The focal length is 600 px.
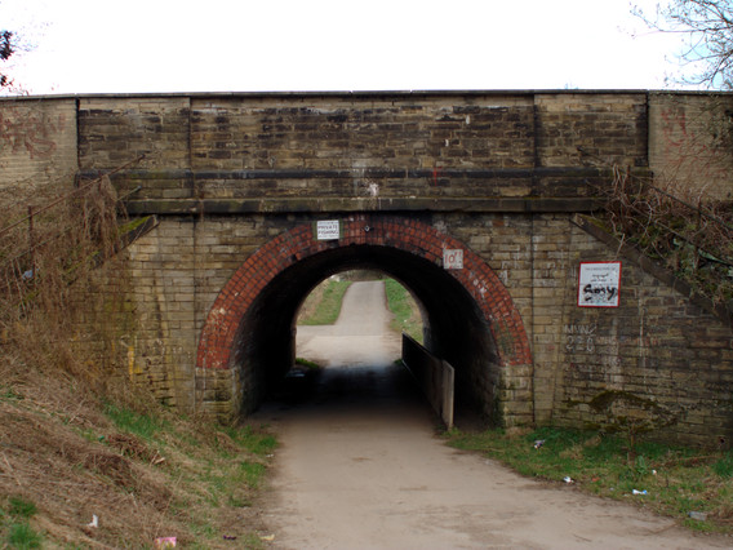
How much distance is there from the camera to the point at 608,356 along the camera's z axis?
8.74 metres

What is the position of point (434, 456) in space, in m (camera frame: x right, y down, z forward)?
(0.98, 2.62, 8.72)

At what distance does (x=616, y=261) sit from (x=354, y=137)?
14.0 feet

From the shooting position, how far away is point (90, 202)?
877cm

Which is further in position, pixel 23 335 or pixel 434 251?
pixel 434 251

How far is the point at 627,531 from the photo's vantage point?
5779mm

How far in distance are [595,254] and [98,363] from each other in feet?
24.3

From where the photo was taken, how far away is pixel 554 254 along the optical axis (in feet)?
30.1

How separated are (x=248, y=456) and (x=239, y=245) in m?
3.05

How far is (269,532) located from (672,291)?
20.4 ft

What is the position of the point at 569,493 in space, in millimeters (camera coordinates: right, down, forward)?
(2308, 2484, 6886)

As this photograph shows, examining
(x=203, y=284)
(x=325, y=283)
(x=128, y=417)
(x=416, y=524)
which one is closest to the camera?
(x=416, y=524)

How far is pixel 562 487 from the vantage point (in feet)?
23.4

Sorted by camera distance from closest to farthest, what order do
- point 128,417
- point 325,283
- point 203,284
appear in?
point 128,417
point 203,284
point 325,283

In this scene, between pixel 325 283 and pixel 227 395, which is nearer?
pixel 227 395

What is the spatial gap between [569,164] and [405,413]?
220 inches

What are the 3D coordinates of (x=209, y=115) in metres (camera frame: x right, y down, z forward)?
(-2.39, -2.43, 9.16)

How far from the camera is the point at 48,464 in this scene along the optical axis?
510 centimetres

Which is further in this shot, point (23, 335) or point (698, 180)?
point (698, 180)

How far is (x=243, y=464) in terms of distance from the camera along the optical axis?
25.8 feet

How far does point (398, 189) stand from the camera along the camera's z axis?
9179 mm

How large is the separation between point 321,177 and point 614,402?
5.36 m

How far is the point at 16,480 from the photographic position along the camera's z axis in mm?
4509
